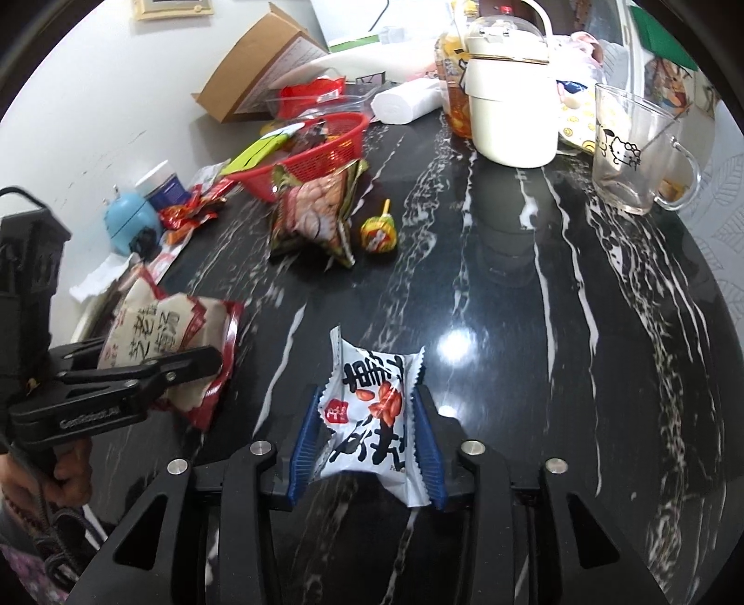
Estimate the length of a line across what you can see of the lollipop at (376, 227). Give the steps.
Actual size ≈ 2.6 cm
Opposite edges: (358, 232), (395, 224)
Apparent size = √((395 − 358)² + (232 − 224)²) = 38 px
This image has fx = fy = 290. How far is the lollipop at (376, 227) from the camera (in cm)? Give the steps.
Distance = focal length × actual size ÷ apparent size = 290 × 2.6 ÷ 38 = 19.8 cm
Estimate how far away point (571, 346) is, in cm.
12.7
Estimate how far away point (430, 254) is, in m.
0.192
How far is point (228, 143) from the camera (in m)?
0.533
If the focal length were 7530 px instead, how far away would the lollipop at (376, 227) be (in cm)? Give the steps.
Distance = focal length × actual size ÷ apparent size = 7530 × 2.6 ÷ 38 = 515.2 cm
